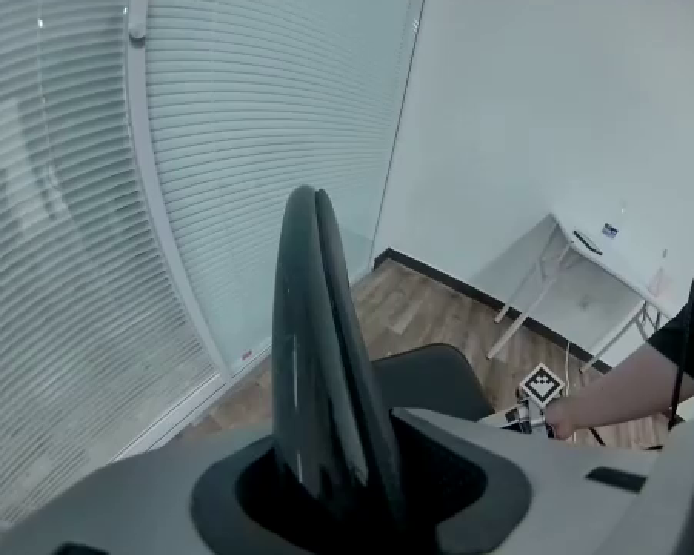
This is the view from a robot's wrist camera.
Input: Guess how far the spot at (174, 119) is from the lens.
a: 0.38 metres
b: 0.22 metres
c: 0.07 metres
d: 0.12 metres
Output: a: 0.38 metres
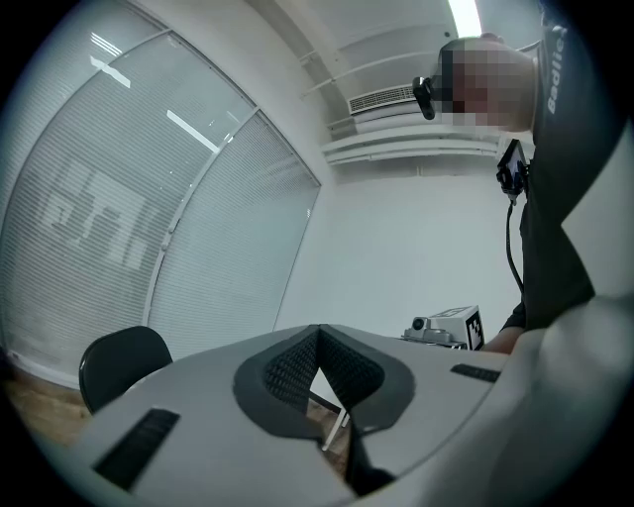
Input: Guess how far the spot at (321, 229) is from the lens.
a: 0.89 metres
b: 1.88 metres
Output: b: 1.88 metres
